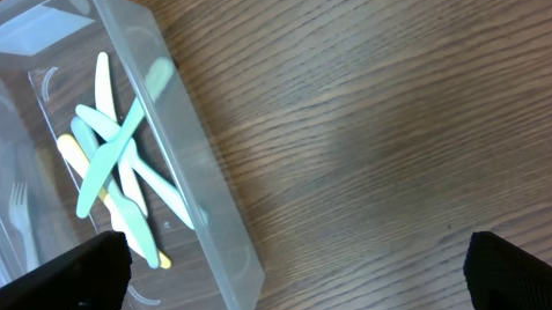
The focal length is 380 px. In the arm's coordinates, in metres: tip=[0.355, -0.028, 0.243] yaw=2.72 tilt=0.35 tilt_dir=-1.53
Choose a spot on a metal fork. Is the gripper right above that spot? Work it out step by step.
Metal fork: pixel (19, 197)
Going straight down, the gripper lands at: (337, 121)
Gap right in the picture ≈ -0.314 m
Gap up in the picture ≈ -0.080 m
Picture right, in the arm's axes = (cos(yaw), sin(yaw)) = (cos(2.72), sin(2.72)) = (-0.912, 0.409)
Picture up, in the arm's axes = (-sin(yaw), cos(yaw)) = (-0.409, -0.912)
Move = gap right * picture right + gap up * picture up = -0.314 * (-0.912, 0.409) + (-0.080) * (-0.409, -0.912) = (0.319, -0.055) m
Goal = tip + move = (0.355, -0.028) + (0.319, -0.055) = (0.674, -0.083) m
Length of the move = sqrt(0.319^2 + (-0.055)^2) = 0.324 m
Lined up (within 0.02 m)? 0.324 >= 0.02, so no
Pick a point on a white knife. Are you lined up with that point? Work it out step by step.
White knife: pixel (103, 86)
Going straight down, the gripper lands at: (337, 121)
Gap right in the picture ≈ -0.231 m
Gap up in the picture ≈ 0.030 m
Picture right, in the arm's axes = (cos(yaw), sin(yaw)) = (cos(2.72), sin(2.72)) = (-0.912, 0.409)
Picture up, in the arm's axes = (-sin(yaw), cos(yaw)) = (-0.409, -0.912)
Move = gap right * picture right + gap up * picture up = -0.231 * (-0.912, 0.409) + 0.030 * (-0.409, -0.912) = (0.198, -0.122) m
Goal = tip + move = (0.355, -0.028) + (0.198, -0.122) = (0.553, -0.150) m
Length of the move = sqrt(0.198^2 + (-0.122)^2) = 0.233 m
Lined up (within 0.02 m)? 0.233 >= 0.02, so no
